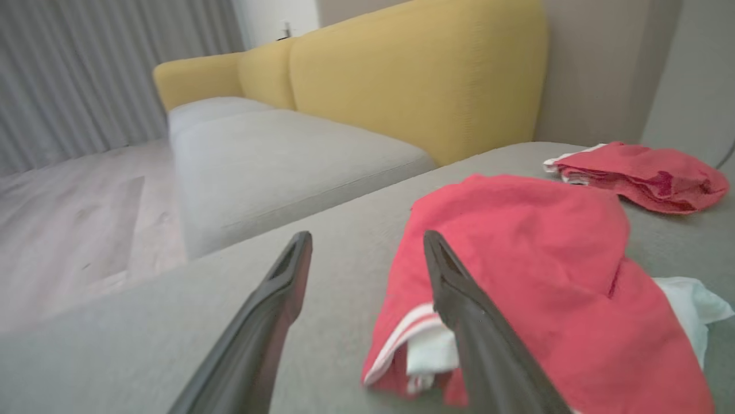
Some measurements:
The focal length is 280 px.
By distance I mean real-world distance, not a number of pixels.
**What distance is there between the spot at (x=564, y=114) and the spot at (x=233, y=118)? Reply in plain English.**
Best guess: 119.3cm.

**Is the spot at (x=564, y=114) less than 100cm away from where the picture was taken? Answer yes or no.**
yes

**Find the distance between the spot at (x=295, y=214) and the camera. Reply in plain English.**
I'd say 51.4cm.

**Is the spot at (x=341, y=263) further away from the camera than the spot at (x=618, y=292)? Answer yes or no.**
yes

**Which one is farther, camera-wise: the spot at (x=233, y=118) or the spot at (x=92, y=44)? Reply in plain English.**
That's the spot at (x=92, y=44).

